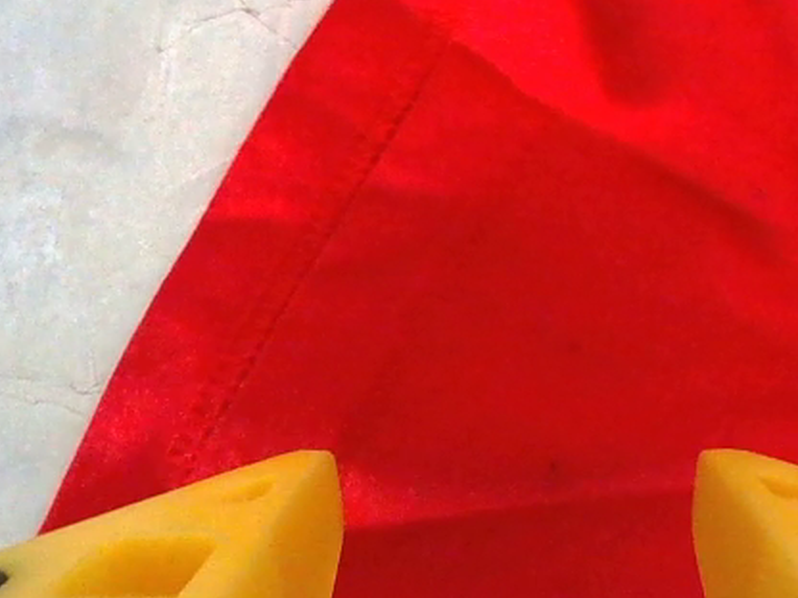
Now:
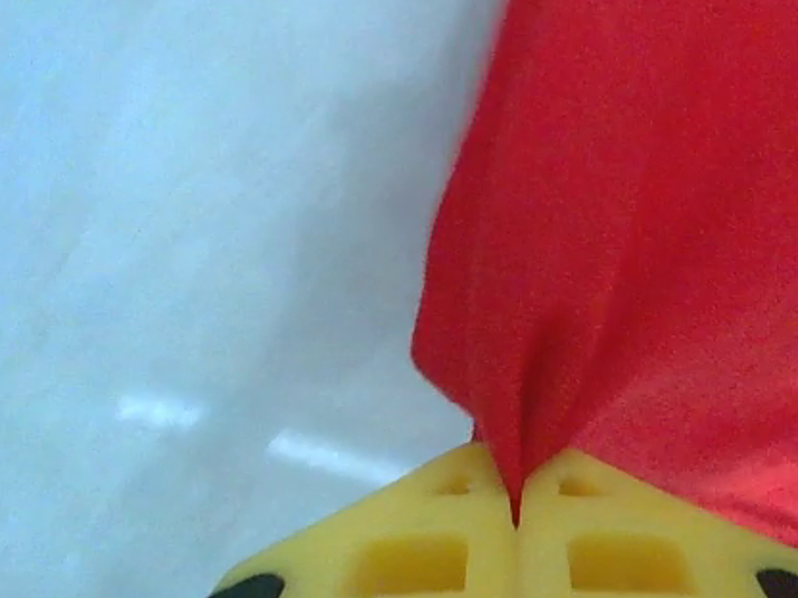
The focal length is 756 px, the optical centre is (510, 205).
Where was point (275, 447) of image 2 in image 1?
out of view
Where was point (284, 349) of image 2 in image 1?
out of view
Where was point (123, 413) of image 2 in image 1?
out of view
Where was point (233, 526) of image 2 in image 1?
out of view
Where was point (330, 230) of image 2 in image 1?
out of view
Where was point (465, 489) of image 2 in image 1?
on the gripper
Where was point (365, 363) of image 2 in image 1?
out of view
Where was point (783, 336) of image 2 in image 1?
out of view
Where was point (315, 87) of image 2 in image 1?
out of view
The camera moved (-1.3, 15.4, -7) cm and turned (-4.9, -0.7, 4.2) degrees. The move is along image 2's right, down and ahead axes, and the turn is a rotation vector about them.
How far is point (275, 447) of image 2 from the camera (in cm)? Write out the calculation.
Match in image 1: out of view, so can't triangulate
Depth by eye ≈ 20.3 cm
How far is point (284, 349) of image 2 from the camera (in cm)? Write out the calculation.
Match in image 1: out of view, so can't triangulate
Depth by eye ≈ 20.1 cm
